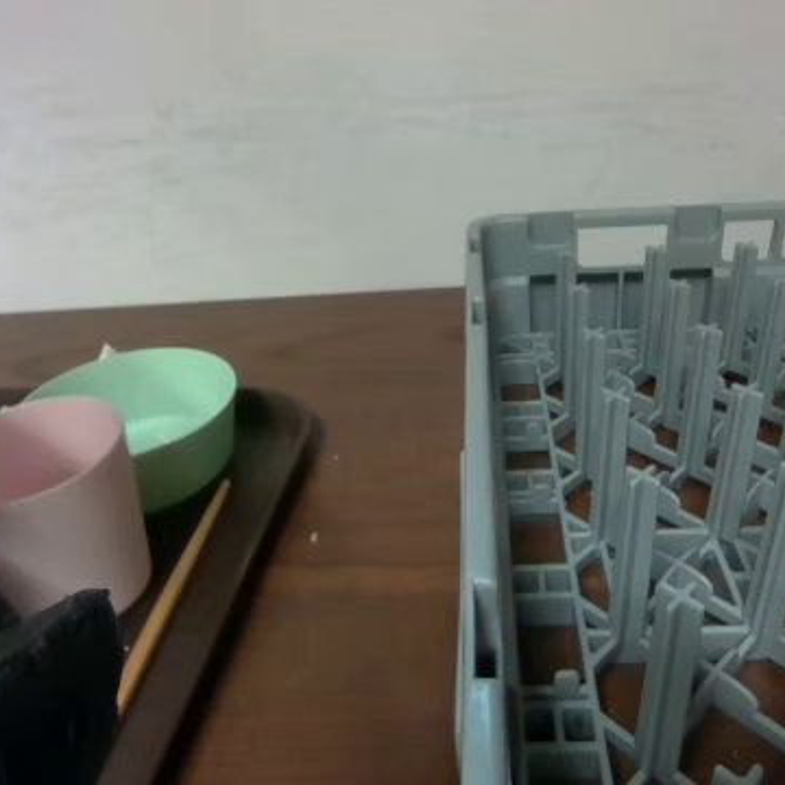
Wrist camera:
quick one: gripper goes right, does it move toward the black tray near (278,426)? nope
Given a maximum fingertip travel of 500 millimeters, is the pink cup near (75,511) out of reach of the gripper? nope
From the camera's viewpoint, does the pink cup near (75,511) sit closer or farther than the black tray near (278,426)? closer
Hey, the gripper's getting a bit close to the mint green bowl near (166,384) — which way should it scoot sideways to back off? right
The mint green bowl near (166,384) stays where it is. Does the pink cup near (75,511) need to move up or down in the image to get there? up
fingertips short of the mint green bowl near (166,384) after moving the gripper 140 millimeters forward? yep
